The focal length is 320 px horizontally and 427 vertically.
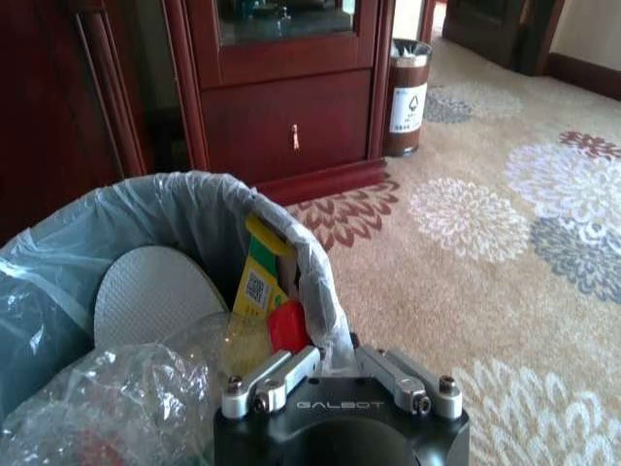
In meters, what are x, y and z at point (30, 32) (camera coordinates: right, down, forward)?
(-0.453, -0.247, 0.505)

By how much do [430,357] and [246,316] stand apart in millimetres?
508

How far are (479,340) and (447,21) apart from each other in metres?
2.38

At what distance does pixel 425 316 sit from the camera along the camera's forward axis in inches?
26.89

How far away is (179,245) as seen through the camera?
24.2cm

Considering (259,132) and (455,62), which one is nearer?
(259,132)

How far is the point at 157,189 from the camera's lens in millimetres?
221

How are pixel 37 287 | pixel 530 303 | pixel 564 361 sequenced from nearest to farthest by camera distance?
pixel 37 287
pixel 564 361
pixel 530 303

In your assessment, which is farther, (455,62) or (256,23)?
(455,62)

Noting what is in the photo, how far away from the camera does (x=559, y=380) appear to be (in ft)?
1.92

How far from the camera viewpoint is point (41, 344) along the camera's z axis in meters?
0.21

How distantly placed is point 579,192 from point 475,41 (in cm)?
149.5

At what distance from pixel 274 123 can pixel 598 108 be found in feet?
5.33

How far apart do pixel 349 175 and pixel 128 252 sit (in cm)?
81.6

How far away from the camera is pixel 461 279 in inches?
29.82

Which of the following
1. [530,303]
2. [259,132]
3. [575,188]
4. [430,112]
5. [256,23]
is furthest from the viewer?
[430,112]

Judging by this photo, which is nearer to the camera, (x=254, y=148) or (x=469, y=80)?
(x=254, y=148)

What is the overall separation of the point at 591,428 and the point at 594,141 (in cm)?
112.6

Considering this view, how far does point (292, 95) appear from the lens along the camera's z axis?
842mm

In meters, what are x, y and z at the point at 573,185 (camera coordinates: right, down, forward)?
(0.863, -0.129, 1.040)

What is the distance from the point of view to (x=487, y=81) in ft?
5.87

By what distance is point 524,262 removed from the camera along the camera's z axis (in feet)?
2.61

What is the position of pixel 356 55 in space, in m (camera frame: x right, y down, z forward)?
(0.116, -0.369, 0.851)
